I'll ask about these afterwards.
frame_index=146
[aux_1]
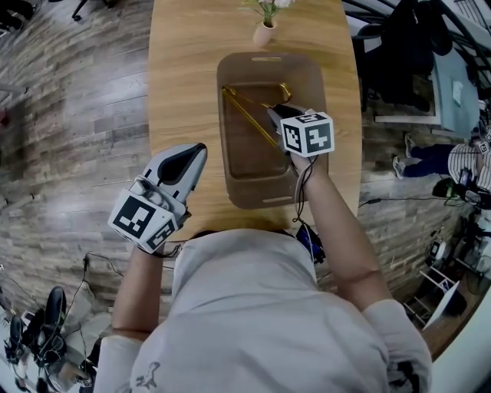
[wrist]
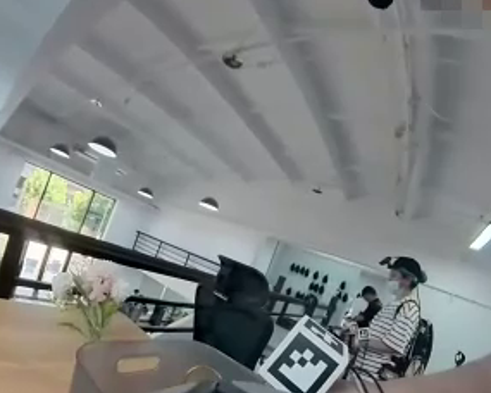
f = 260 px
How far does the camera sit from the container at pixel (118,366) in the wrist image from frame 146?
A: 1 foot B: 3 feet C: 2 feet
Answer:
A
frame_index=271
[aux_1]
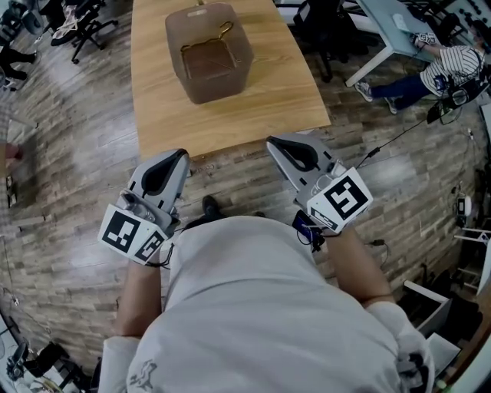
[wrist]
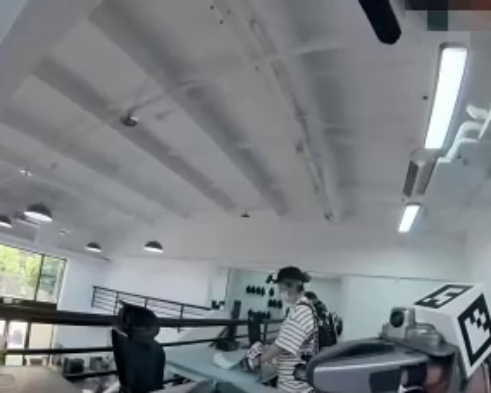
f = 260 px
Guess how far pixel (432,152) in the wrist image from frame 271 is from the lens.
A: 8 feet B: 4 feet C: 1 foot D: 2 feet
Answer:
A
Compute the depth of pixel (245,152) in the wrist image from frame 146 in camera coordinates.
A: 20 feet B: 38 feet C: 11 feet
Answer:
A
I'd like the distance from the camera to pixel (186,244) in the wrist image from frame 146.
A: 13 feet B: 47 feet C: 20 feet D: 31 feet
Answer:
C
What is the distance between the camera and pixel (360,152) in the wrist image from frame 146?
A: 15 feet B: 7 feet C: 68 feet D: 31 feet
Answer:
A
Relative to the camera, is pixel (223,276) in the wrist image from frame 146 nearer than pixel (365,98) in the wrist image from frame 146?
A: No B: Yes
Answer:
B
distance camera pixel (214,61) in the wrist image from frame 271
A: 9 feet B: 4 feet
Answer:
A
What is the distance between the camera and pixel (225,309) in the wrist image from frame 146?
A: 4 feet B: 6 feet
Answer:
A
